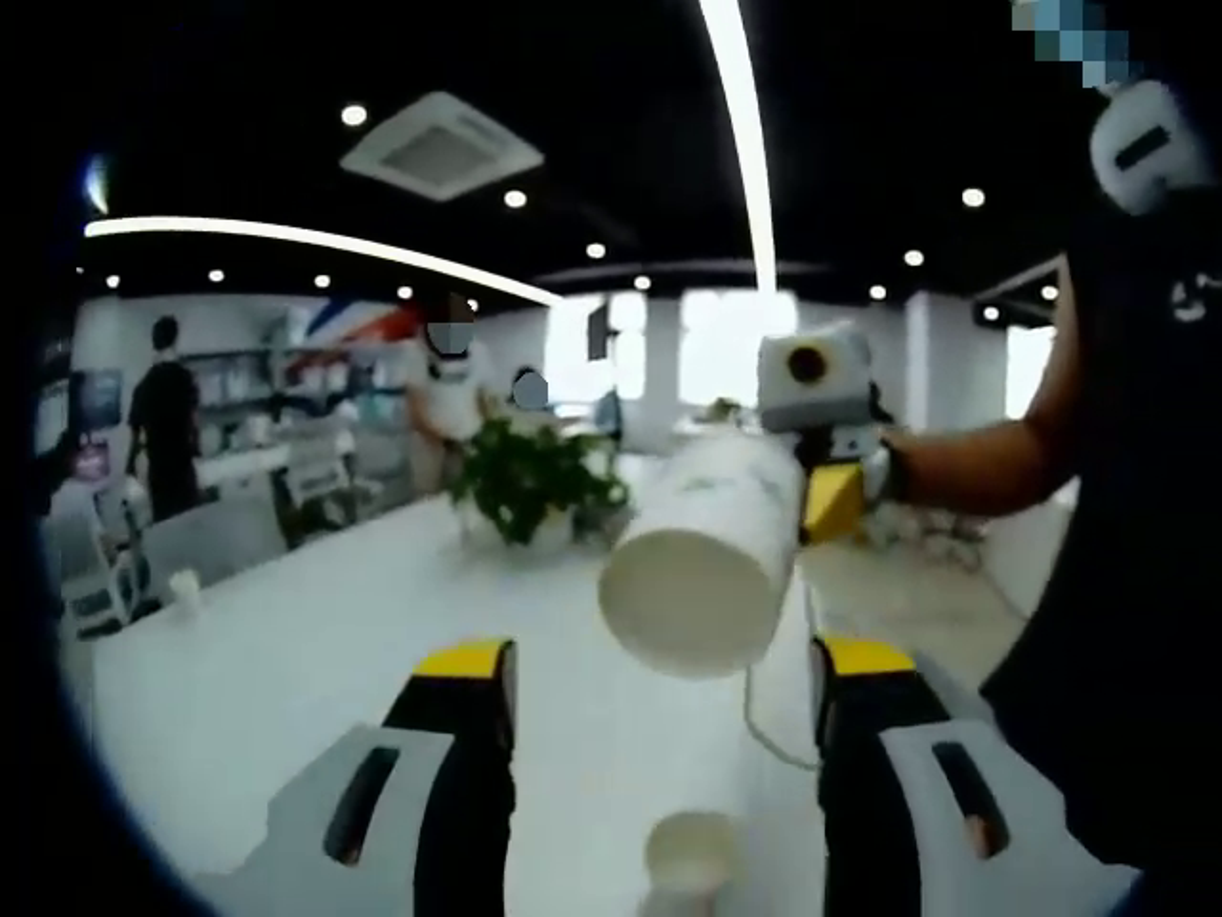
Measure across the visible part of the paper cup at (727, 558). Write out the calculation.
Real size ≈ 4.9 cm
Endpoints: (627, 531), (789, 575)
Apparent size = √((789 − 627)² + (575 − 531)²) = 168 px
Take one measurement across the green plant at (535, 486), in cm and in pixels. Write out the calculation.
Real size ≈ 37.9 cm
Endpoints: (459, 473), (625, 502)
Apparent size = √((625 − 459)² + (502 − 473)²) = 169 px
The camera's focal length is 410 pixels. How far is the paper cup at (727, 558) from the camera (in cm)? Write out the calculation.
Distance = focal length × real size ÷ apparent size = 410 × 4.9 ÷ 168 = 12.0 cm
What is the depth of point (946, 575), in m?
2.283
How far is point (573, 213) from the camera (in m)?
3.388
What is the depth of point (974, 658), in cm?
138.9
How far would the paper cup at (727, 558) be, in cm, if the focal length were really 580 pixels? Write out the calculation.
Distance = focal length × real size ÷ apparent size = 580 × 4.9 ÷ 168 = 16.9 cm
